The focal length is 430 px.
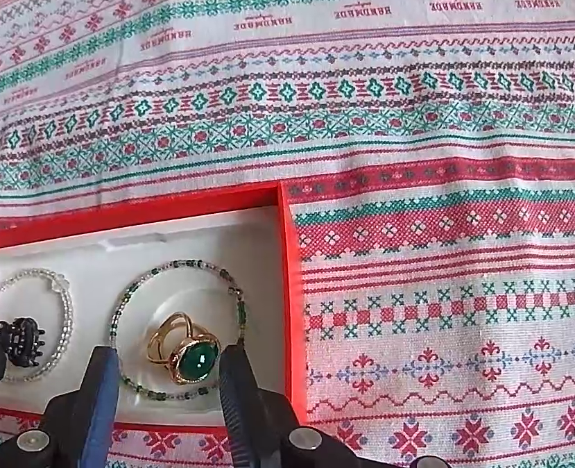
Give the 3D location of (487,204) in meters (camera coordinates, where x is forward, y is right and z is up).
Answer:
(0.201, 0.103, 0.015)

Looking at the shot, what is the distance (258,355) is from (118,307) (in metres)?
0.068

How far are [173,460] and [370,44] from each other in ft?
0.894

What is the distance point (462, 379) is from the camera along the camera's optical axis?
0.569 ft

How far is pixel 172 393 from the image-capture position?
159 mm

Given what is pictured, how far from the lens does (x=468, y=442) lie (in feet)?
0.520

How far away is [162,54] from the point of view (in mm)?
278

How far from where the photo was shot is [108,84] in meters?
0.277

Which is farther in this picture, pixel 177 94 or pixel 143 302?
pixel 177 94

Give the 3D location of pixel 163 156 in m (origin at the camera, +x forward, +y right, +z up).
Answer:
(0.237, -0.071, 0.045)

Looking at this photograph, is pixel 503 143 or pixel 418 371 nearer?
pixel 418 371

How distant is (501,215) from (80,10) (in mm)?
360

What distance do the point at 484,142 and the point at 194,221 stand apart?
16.4 centimetres

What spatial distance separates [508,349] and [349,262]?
3.58 inches

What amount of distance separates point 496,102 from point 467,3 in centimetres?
9.2

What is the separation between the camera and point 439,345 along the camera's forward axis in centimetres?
18.4

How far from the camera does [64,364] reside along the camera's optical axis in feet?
0.559

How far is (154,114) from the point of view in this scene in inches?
9.79

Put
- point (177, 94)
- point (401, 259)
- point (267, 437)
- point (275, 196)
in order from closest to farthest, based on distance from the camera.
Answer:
1. point (267, 437)
2. point (275, 196)
3. point (401, 259)
4. point (177, 94)

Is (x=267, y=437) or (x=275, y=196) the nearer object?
(x=267, y=437)

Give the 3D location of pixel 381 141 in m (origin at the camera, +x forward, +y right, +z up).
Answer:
(0.226, 0.053, 0.050)

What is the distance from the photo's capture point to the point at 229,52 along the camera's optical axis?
0.893 ft

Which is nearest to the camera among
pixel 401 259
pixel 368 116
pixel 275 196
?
pixel 275 196
